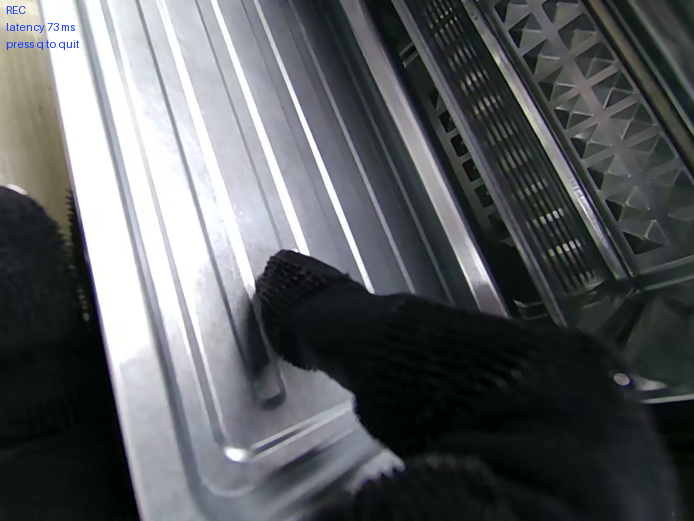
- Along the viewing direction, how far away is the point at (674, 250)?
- 233 mm
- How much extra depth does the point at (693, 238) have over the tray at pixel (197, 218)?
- 109 mm
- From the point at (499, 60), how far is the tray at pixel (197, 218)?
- 221 mm
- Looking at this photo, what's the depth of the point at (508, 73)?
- 251 mm
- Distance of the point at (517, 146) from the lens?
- 246 mm
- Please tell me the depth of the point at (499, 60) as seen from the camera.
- 252 mm
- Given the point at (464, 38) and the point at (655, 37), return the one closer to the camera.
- the point at (655, 37)
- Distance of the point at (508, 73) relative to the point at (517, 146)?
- 46 mm
